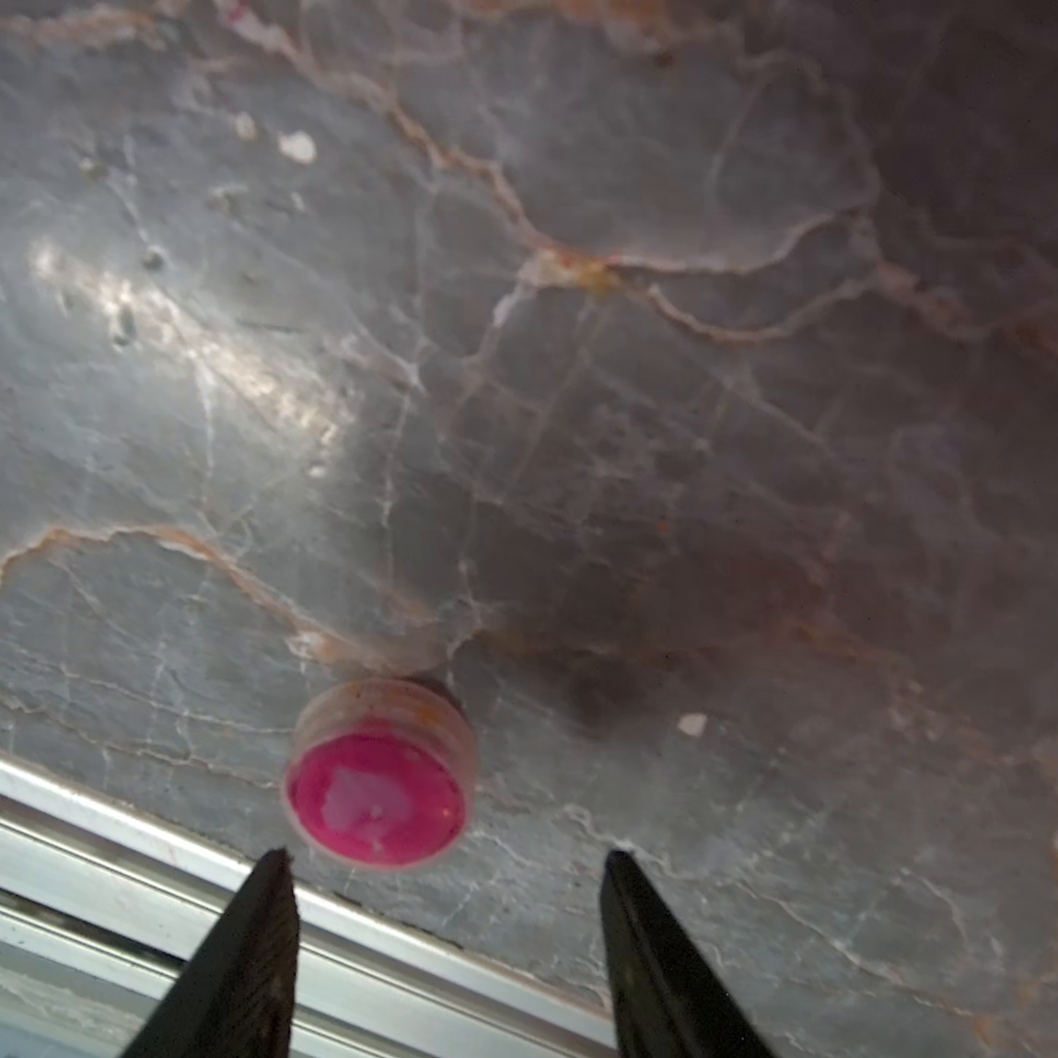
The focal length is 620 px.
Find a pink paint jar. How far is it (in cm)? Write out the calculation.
Location: (381, 773)
Endpoints: (363, 865), (400, 679)
Size in the image = √((400 − 363)² + (865 − 679)²) = 190 px
True size ≈ 3.4 cm
Distance from the camera = focal length × true size / size in the image = 620 × 3.4 / 190 = 11.1 cm
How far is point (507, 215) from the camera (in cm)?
7.6
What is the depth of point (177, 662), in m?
0.109
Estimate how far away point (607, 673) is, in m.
0.105
